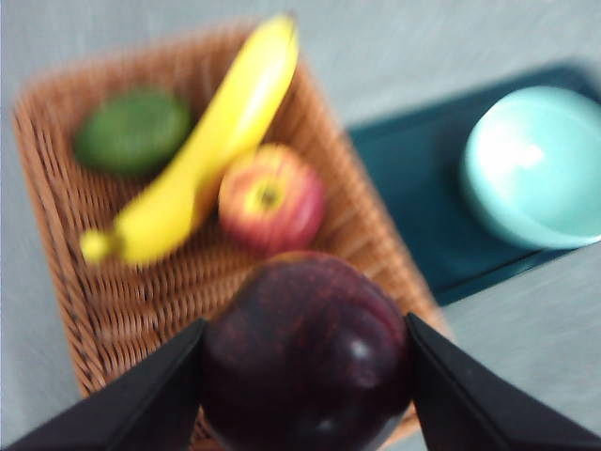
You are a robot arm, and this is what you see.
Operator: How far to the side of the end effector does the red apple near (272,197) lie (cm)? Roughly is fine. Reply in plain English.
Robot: Best guess: 2 cm to the left.
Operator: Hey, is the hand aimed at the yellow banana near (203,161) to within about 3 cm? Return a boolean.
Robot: false
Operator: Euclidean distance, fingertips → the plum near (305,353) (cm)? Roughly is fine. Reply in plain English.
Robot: The gap is 3 cm.
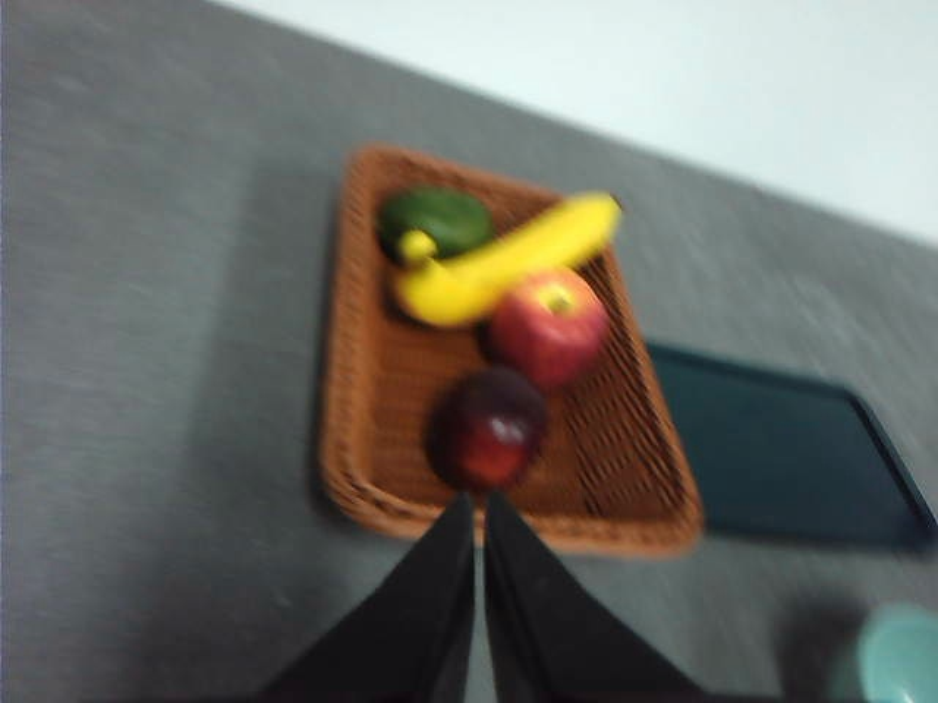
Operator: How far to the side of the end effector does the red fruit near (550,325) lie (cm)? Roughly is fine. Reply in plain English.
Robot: Best guess: 4 cm to the right.
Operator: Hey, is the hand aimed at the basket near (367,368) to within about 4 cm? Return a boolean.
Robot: false
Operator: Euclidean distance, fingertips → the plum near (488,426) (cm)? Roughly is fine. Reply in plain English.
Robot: The gap is 20 cm.
